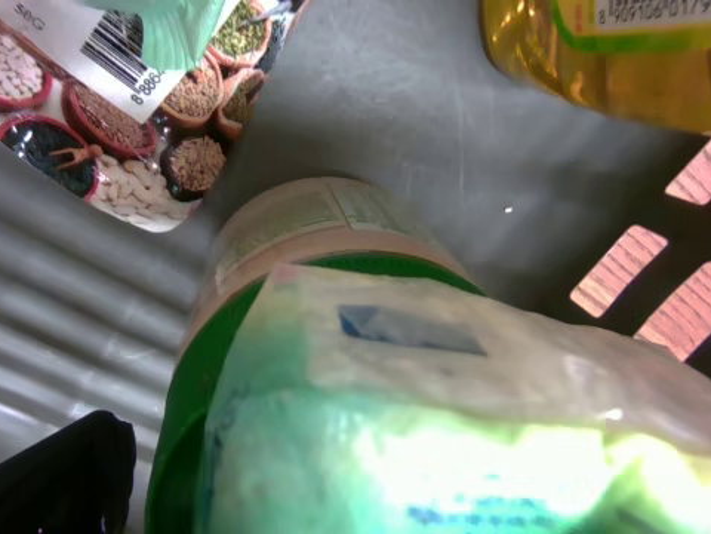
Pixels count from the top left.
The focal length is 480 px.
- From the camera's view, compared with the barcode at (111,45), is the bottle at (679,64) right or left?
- Right
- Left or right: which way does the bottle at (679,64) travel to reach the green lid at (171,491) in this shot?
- Left
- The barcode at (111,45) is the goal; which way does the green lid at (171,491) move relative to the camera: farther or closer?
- Farther
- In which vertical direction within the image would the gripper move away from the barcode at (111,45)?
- Down
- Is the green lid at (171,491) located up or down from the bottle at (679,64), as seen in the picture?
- Down
